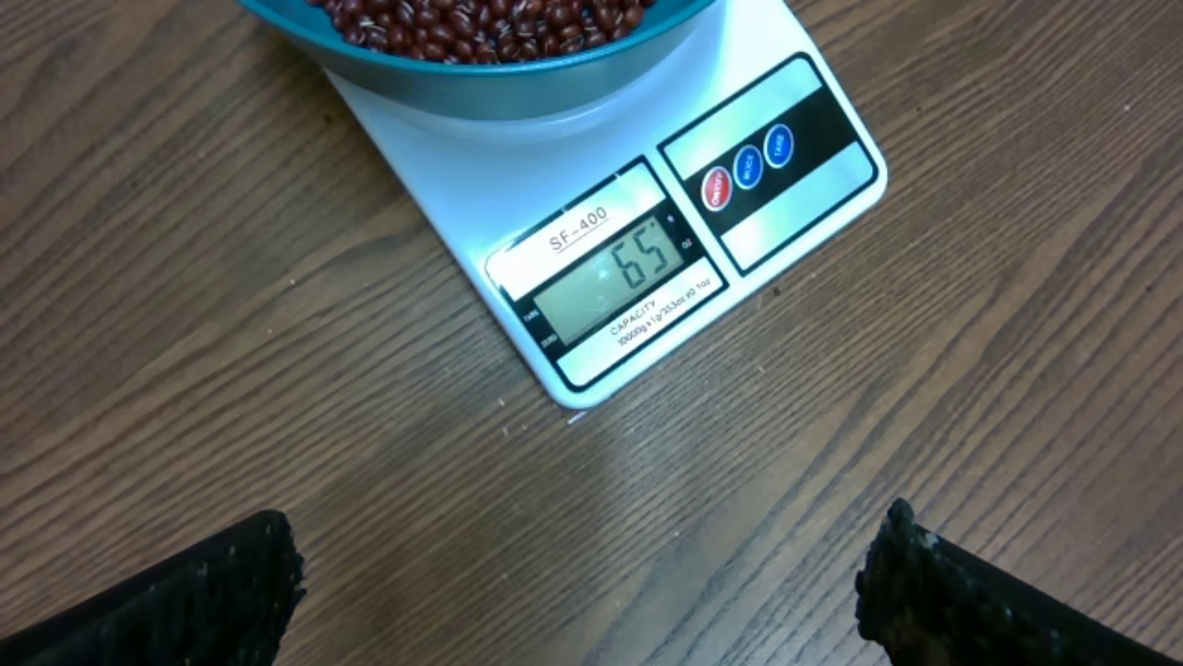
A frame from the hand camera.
Next: overall length of the display located at (x=621, y=271). Reply in plain English. About 51 mm, I think.
Estimate depth: the white scale. Reply in plain English. About 209 mm.
camera to the display located at (x=621, y=271) distance pls
Reply in plain English. Maybe 209 mm.
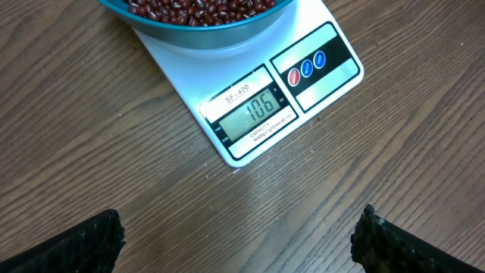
Estimate depth: the display located at (x=256, y=109). Reply in plain English. About 209 mm.
camera to the white scale distance pls
Reply in plain English. Maybe 209 mm.
